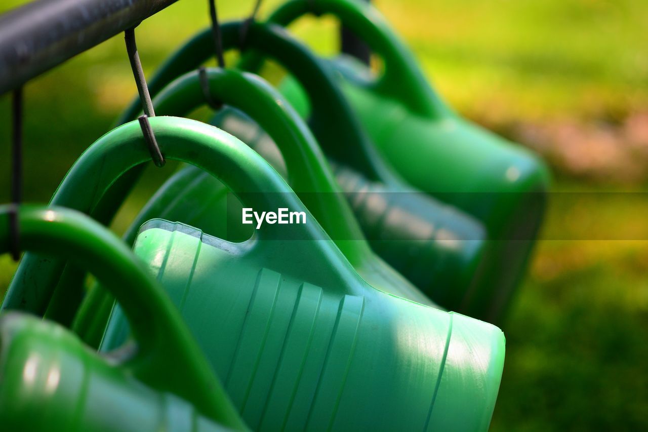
* **the metal hook at (16, 171) major axis length:** 96 mm
* **distance from camera to the metal hook at (16, 171):** 676 mm
